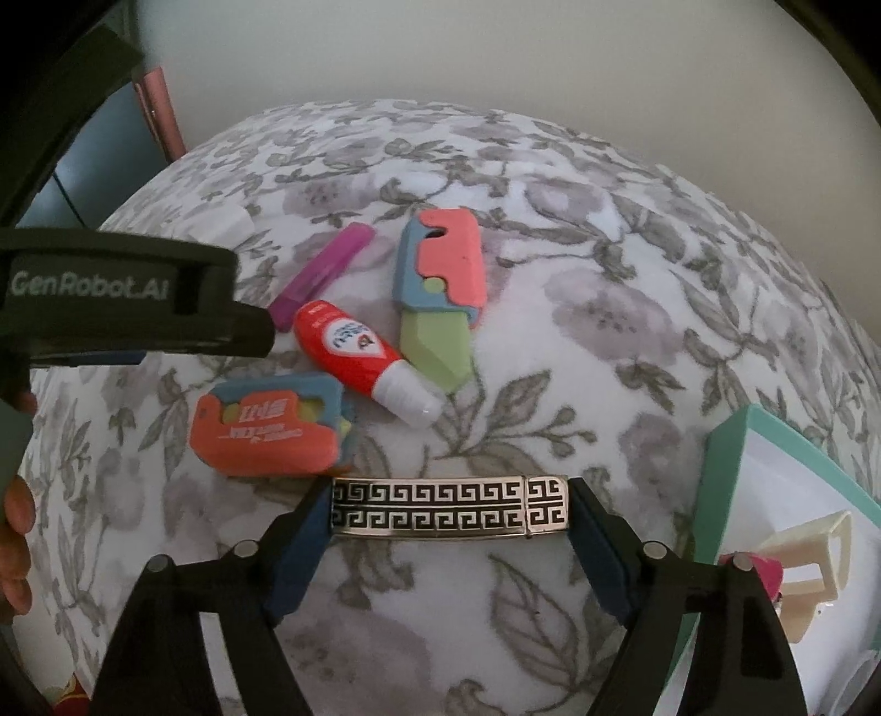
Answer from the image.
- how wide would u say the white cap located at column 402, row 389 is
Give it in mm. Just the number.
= 17
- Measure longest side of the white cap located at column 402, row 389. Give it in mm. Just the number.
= 26
